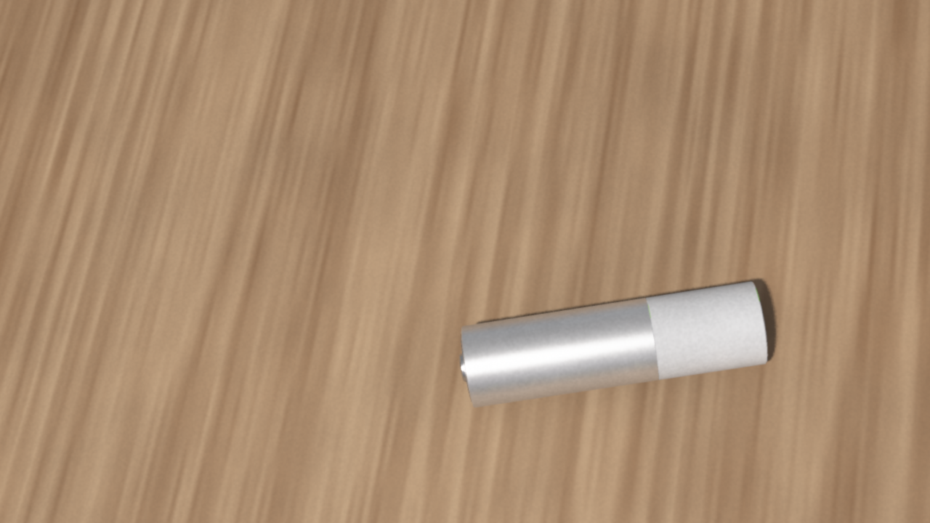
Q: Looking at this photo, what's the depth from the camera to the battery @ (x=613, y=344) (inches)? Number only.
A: 12.1
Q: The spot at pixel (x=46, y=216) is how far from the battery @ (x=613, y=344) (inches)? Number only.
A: 5.8
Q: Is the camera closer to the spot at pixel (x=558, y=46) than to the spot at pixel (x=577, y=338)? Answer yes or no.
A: no
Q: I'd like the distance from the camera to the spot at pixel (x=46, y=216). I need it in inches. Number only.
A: 14.0
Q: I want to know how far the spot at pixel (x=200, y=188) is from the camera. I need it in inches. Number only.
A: 13.9
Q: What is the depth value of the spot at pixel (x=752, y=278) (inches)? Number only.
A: 12.9
